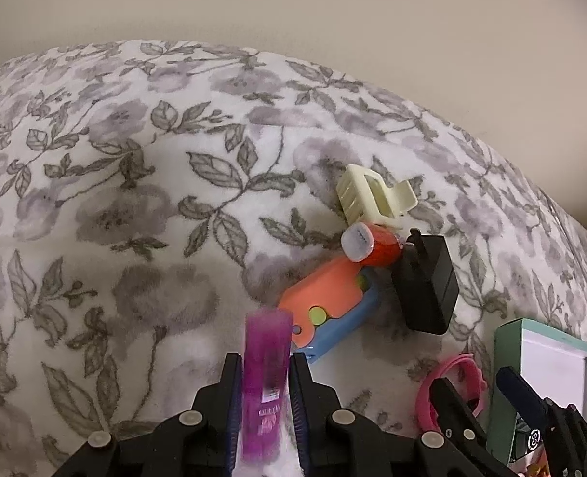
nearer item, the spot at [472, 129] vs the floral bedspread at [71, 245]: The floral bedspread at [71, 245]
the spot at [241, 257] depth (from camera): 185 millimetres
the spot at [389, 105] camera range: 310 millimetres
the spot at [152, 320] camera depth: 154 millimetres
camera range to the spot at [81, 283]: 154 millimetres
